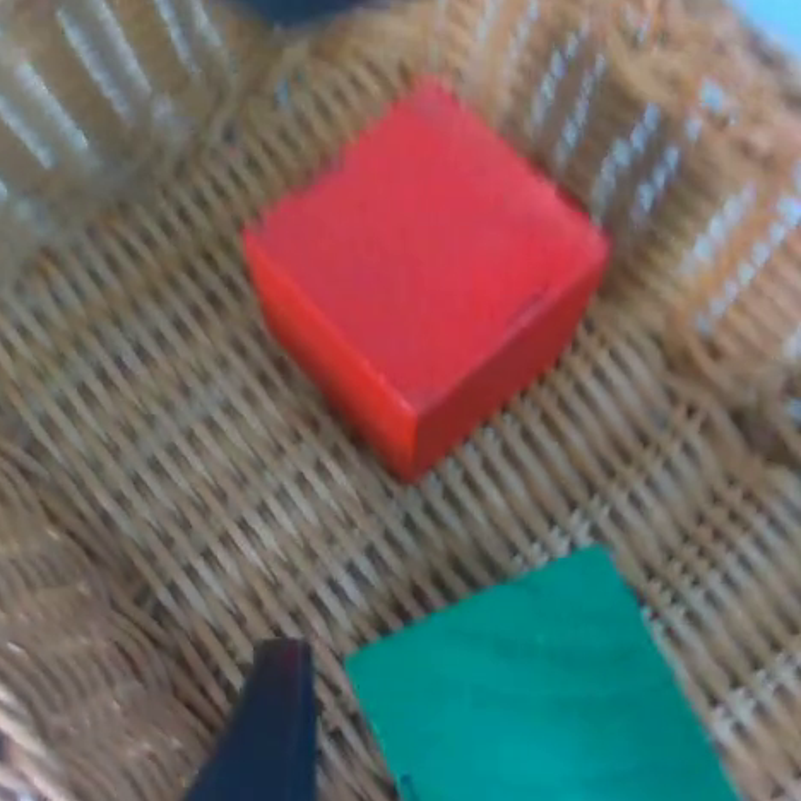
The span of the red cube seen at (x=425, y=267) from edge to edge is 7 centimetres.
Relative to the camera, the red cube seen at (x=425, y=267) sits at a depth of 19 centimetres.
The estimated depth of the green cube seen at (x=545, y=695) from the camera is 17 centimetres.
